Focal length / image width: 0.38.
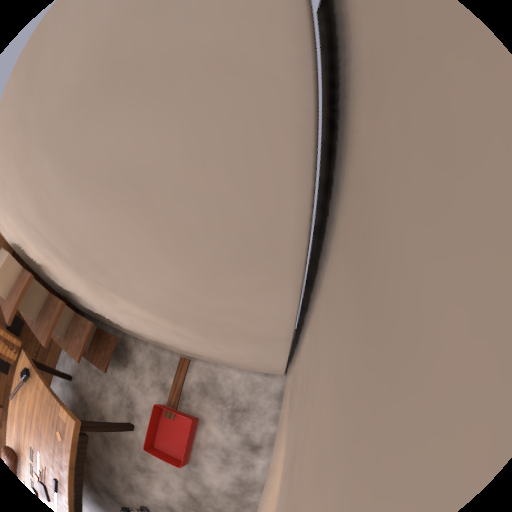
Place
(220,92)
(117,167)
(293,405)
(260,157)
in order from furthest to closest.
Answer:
1. (293,405)
2. (117,167)
3. (260,157)
4. (220,92)

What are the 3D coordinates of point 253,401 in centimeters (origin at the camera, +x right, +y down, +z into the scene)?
(-2.0, 114.1, 124.6)

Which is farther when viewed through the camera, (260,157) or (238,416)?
(238,416)

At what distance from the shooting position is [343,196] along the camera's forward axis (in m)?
0.136

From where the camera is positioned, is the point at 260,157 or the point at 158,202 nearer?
the point at 260,157

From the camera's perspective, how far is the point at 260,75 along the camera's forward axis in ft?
0.309

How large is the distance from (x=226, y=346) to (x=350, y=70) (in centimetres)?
85.0

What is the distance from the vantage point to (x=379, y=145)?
6.3cm

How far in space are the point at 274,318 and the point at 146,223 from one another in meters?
0.306

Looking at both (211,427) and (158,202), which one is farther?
(211,427)

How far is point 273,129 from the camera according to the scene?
0.127 metres

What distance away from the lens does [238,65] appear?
0.294 ft

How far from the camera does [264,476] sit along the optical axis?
796 millimetres

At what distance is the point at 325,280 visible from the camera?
0.676 feet

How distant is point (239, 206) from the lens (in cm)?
19.2

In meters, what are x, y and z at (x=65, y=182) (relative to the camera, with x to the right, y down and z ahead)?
(-0.305, -0.118, 0.192)

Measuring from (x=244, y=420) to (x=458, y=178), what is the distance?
1714mm

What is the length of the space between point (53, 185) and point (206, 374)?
1665 mm

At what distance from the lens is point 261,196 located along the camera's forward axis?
178mm

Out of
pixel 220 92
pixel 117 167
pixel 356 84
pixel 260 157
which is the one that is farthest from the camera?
pixel 117 167

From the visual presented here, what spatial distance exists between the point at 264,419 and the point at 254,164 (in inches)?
65.26

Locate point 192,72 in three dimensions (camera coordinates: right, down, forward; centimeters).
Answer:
(-4.7, -13.6, 9.4)
